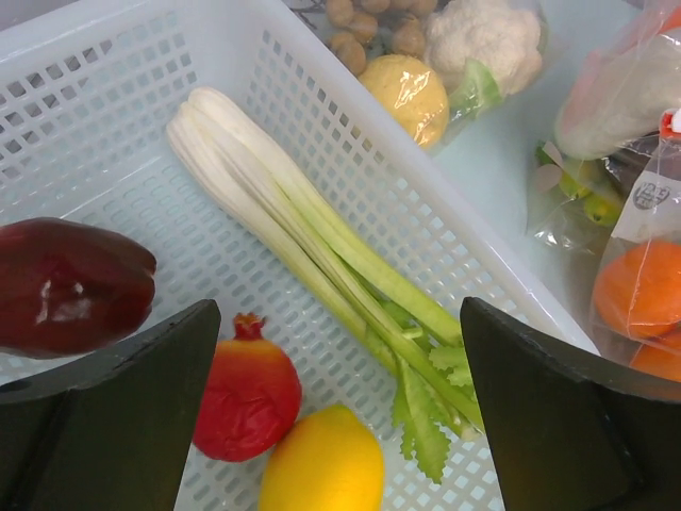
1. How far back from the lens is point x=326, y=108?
25.0 cm
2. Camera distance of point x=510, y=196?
36.4 cm
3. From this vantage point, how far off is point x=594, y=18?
45.5 cm
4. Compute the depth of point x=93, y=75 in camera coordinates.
23.2 cm
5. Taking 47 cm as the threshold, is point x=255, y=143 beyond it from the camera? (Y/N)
N
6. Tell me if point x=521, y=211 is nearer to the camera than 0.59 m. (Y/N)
Y
